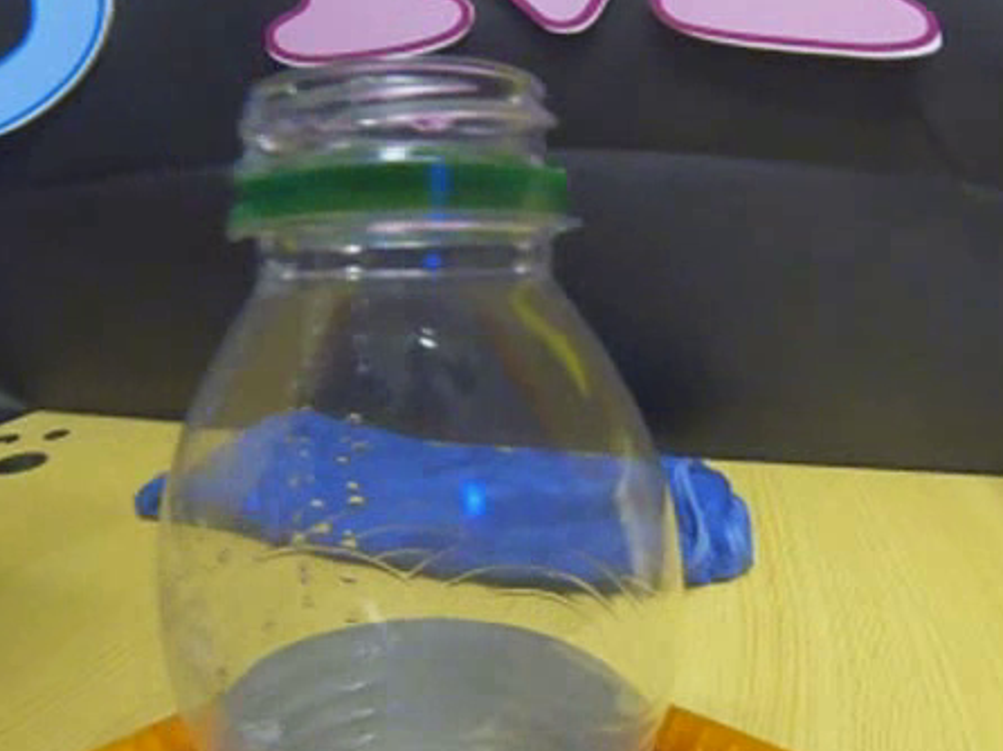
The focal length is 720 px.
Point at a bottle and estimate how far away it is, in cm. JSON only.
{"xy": [417, 552], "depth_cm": 7.8}
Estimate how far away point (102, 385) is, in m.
0.610
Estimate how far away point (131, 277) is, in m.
0.506
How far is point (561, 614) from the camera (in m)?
0.083
